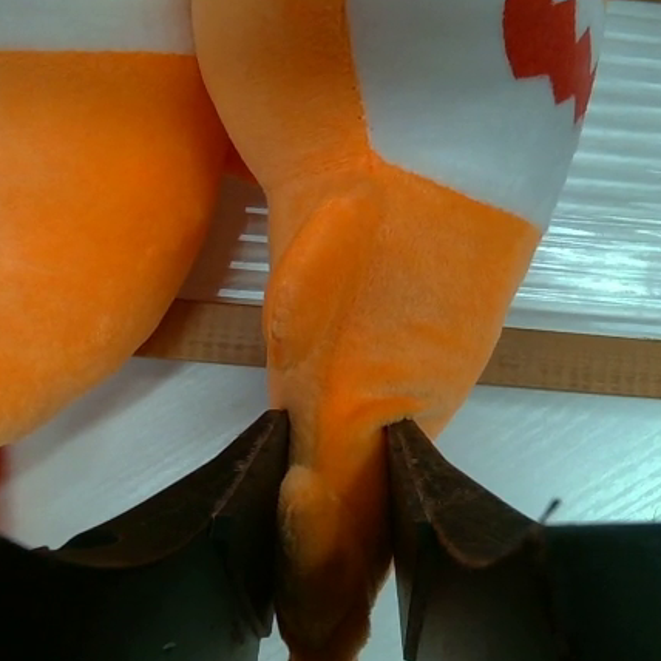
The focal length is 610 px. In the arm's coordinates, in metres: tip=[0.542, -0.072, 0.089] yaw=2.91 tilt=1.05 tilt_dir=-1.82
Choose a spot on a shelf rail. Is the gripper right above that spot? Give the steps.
Shelf rail: at (635, 371)
Spot straight below the gripper: (337, 421)
Gap right in the picture ≈ 0.099 m
Gap up in the picture ≈ 0.018 m
Picture right, in the arm's axes = (cos(yaw), sin(yaw)) = (cos(2.91), sin(2.91)) = (-0.973, 0.230)
Picture up, in the arm's axes = (-sin(yaw), cos(yaw)) = (-0.230, -0.973)
Move = gap right × picture right + gap up × picture up = 0.099 × (-0.973, 0.230) + 0.018 × (-0.230, -0.973) = (-0.100, 0.005) m
New position = tip + move = (0.542, -0.072) + (-0.100, 0.005) = (0.442, -0.067) m
Length of the move = √((-0.100)² + 0.005²) = 0.100 m
Lined up (within 0.02 m)? 0.100 ≥ 0.02, so no
